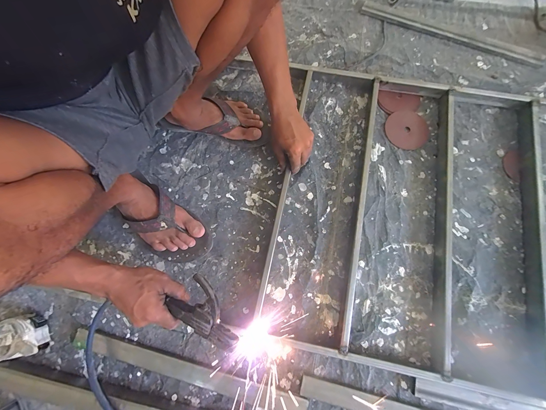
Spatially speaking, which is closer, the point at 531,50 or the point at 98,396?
the point at 98,396

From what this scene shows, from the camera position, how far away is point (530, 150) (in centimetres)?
52.2

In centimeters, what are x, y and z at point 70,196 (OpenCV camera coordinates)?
(-18.3, -0.8, 20.9)

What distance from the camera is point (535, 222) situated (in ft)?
1.595

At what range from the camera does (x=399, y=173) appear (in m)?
0.531

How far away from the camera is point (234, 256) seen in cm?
49.6

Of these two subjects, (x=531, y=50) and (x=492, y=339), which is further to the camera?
(x=531, y=50)

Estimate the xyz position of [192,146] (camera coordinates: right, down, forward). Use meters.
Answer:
(-0.199, -0.145, 0.571)

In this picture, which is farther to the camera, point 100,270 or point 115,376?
point 115,376

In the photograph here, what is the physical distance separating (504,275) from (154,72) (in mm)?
724

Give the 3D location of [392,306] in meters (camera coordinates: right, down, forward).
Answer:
(0.237, 0.200, 0.457)

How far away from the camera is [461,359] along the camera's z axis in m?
0.428

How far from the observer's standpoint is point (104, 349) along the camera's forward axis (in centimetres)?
45.6

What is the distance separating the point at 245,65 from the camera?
609 millimetres

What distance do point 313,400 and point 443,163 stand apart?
1.815 ft

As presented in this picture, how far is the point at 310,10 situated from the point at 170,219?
714 millimetres

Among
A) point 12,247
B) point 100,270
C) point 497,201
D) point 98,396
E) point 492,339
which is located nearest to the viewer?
point 12,247

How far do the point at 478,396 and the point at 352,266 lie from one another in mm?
299

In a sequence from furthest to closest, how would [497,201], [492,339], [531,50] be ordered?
[531,50] > [497,201] > [492,339]

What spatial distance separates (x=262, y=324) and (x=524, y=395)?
18.27 inches

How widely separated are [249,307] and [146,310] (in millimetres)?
191

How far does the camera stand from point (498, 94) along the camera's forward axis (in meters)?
0.553

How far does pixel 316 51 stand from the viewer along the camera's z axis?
0.624 m
